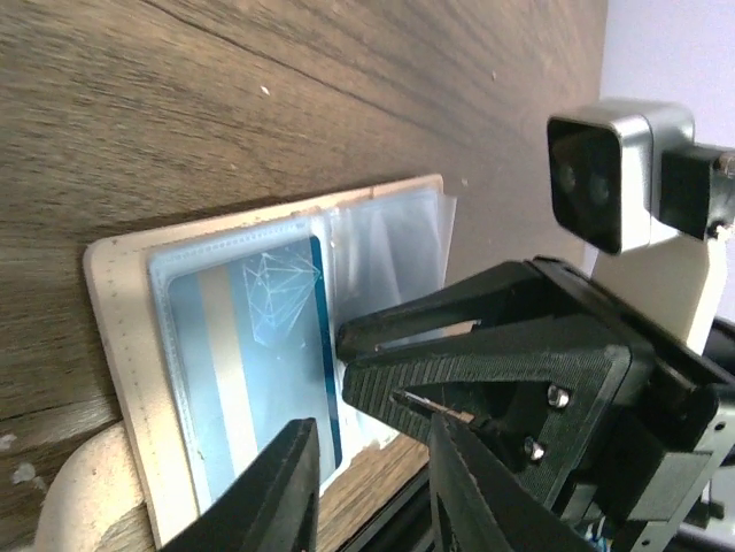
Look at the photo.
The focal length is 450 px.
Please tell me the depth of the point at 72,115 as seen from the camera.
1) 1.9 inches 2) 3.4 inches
2)
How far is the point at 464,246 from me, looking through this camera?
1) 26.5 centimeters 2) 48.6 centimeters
1)
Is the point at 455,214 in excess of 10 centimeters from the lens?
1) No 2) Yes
2)
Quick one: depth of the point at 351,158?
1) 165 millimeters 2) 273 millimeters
1)
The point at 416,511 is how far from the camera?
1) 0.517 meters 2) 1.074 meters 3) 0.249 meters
3)
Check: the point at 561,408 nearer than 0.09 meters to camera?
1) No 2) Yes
1)
